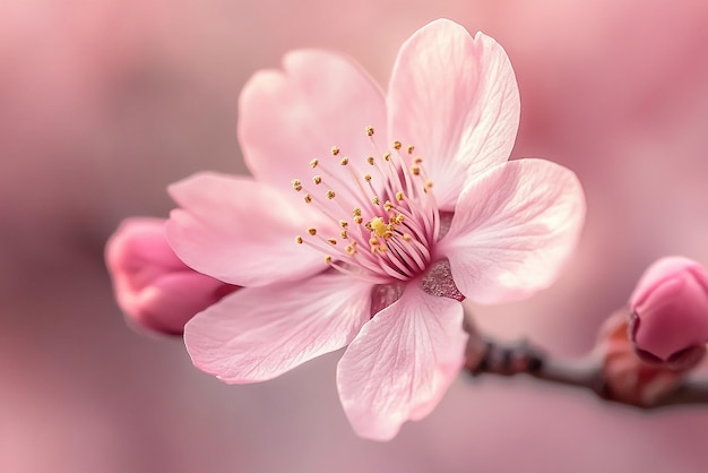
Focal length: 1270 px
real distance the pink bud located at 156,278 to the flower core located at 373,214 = 1.9 cm
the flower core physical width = 1.2 cm
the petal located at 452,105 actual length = 1.4 cm
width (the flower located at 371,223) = 3.2 cm
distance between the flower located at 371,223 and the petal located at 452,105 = 1.1 cm
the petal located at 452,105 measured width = 1.0 cm
